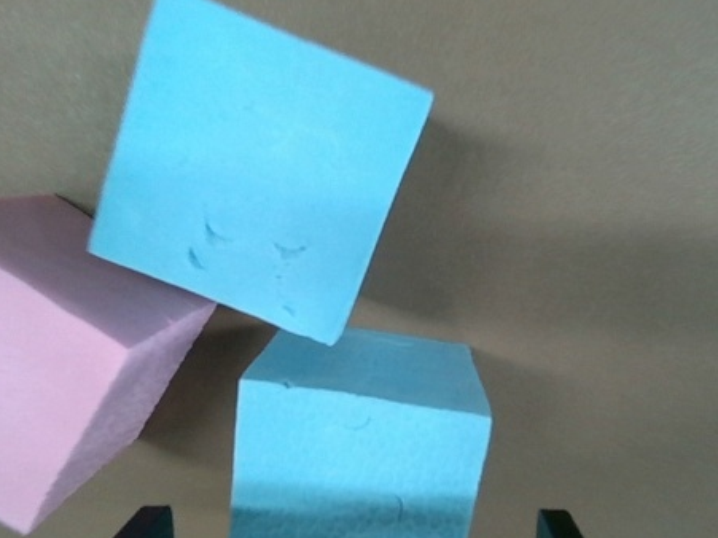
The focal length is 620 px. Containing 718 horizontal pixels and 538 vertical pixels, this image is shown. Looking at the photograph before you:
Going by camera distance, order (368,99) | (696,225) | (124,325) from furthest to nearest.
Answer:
(696,225) → (124,325) → (368,99)

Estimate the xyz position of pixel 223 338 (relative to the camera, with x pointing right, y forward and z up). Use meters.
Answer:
(-0.044, 0.204, -0.023)

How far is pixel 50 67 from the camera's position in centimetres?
19.6

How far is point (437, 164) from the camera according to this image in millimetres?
191

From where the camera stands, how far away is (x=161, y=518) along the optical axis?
0.13m

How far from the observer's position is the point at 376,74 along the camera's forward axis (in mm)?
130

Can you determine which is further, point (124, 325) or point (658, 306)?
point (658, 306)

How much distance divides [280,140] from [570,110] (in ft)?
0.32

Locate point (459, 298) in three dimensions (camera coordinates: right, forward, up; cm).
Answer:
(3.2, 19.7, -1.0)

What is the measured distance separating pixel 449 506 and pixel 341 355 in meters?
0.05

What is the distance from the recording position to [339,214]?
13.5cm

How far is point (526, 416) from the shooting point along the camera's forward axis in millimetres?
201

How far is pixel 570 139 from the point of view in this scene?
18.7cm

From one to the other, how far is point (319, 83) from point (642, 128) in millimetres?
108

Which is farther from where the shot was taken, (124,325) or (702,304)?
(702,304)

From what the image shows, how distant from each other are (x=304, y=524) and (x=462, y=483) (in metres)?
0.04

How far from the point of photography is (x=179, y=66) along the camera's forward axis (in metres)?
0.13

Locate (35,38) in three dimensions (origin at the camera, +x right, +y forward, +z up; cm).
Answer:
(-9.7, 19.5, 6.9)

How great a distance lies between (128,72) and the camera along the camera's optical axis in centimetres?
19.5

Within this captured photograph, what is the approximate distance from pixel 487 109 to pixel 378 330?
0.08 meters

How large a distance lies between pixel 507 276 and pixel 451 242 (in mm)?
21

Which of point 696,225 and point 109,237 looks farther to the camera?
point 696,225

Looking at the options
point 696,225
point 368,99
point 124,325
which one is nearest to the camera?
point 368,99
